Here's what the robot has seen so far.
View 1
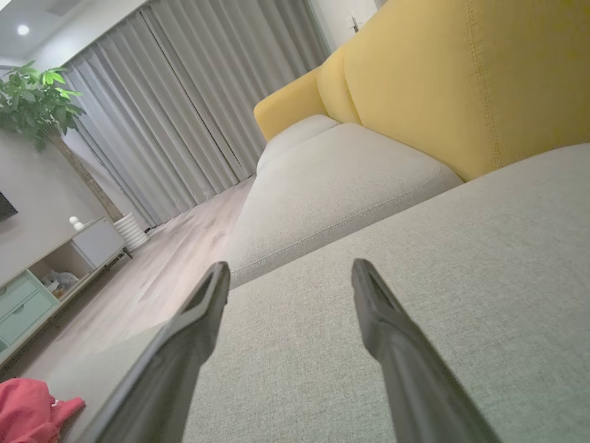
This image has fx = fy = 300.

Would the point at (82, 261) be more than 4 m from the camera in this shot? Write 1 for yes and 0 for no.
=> 0
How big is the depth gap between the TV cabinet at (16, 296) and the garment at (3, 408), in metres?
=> Approx. 1.49 m
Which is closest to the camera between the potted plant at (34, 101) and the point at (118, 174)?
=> The potted plant at (34, 101)
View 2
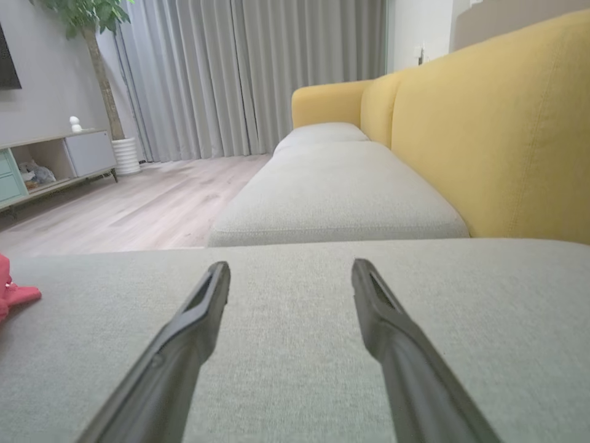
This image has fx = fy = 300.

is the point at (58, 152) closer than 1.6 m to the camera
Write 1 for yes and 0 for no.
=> 0
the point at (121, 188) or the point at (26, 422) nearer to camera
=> The point at (26, 422)
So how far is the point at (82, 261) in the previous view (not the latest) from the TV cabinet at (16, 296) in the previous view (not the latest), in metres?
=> Approx. 0.64 m
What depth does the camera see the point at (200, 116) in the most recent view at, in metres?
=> Approx. 3.60 m
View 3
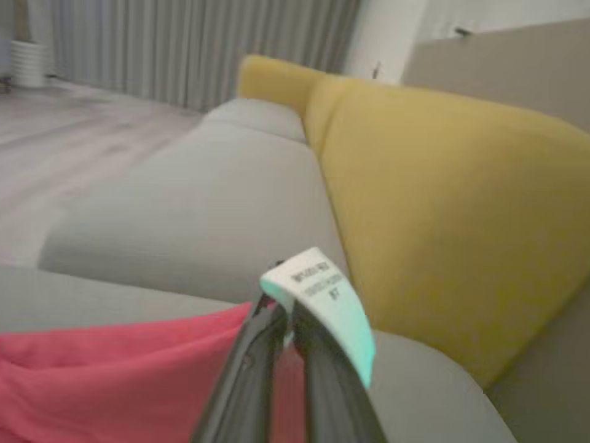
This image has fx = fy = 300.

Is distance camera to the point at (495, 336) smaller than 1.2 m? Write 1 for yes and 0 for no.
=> 1
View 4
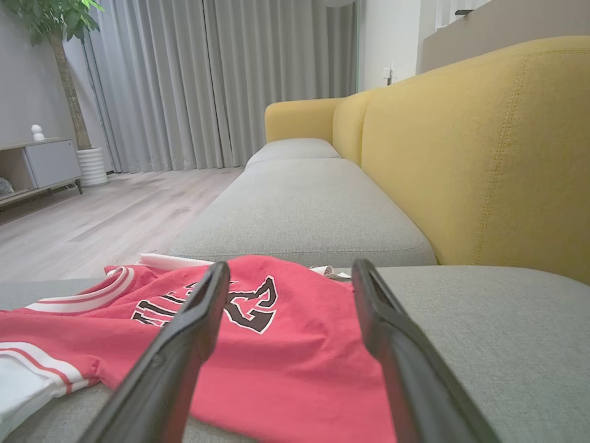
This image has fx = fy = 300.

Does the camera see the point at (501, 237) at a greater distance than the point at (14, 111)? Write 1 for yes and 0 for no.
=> 0
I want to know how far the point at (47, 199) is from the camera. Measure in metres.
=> Approx. 2.56 m
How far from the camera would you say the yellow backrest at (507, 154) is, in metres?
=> Approx. 0.48 m
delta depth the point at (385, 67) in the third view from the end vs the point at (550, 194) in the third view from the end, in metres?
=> Approx. 2.77 m
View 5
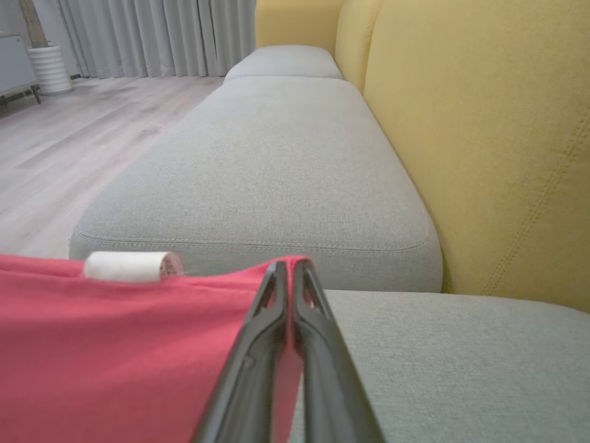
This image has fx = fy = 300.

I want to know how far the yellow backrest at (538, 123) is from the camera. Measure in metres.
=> Approx. 0.31 m
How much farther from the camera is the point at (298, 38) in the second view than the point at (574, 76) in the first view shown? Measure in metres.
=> 2.79 m
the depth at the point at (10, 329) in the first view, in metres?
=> Approx. 1.66 m
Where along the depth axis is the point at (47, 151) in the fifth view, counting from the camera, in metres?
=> Approx. 1.51 m
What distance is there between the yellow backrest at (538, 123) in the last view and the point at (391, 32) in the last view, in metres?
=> Approx. 0.74 m
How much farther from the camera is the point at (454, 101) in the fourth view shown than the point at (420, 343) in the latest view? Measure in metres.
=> 0.37 m
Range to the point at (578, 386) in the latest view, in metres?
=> Approx. 0.21 m
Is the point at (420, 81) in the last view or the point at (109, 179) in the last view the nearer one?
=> The point at (420, 81) in the last view
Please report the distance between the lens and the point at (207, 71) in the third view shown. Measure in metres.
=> Approx. 3.17 m
